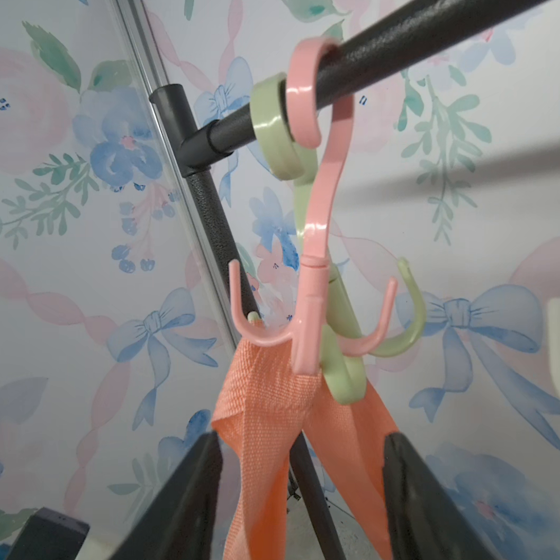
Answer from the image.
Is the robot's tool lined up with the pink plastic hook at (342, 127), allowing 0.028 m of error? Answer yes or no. no
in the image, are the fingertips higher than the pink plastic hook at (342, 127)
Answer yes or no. No.
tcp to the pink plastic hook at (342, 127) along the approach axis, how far Only counting the approach direction, the pink plastic hook at (342, 127) is forward of the fingertip plane by 2.8 in.
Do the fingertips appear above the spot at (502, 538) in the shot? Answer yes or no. Yes.
